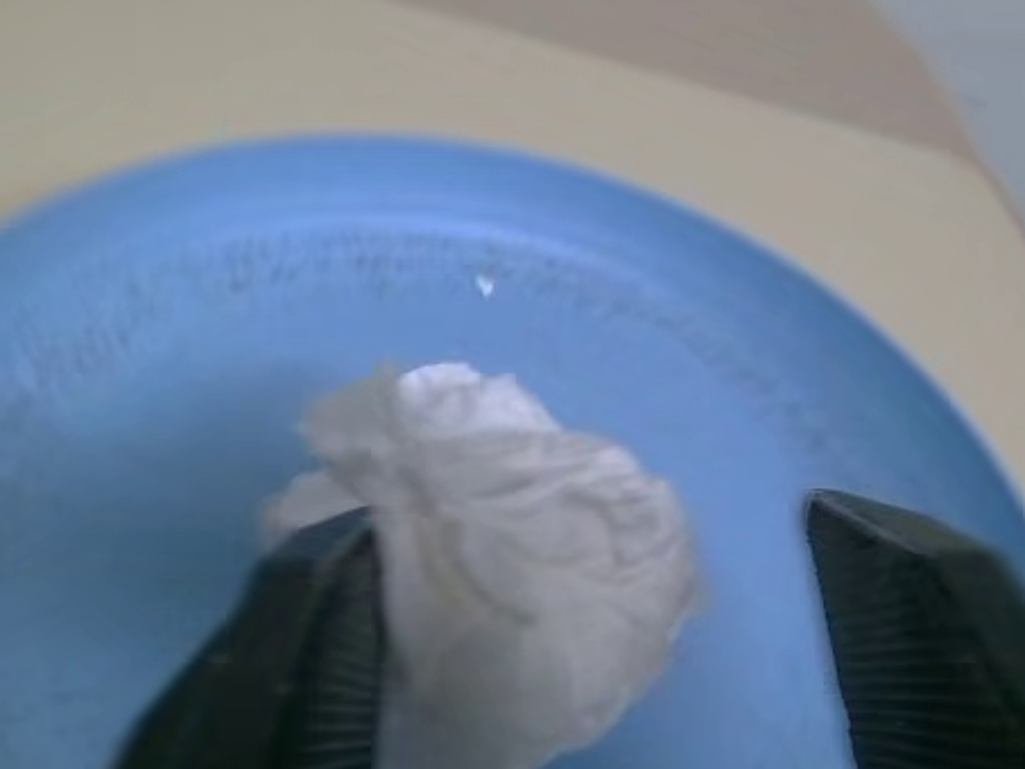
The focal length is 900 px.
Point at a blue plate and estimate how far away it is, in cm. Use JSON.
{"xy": [35, 469], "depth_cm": 14.8}
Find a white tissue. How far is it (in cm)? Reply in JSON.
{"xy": [539, 562], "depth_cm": 10.3}
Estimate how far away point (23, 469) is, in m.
0.147
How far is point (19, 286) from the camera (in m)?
0.158
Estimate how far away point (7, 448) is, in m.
0.147
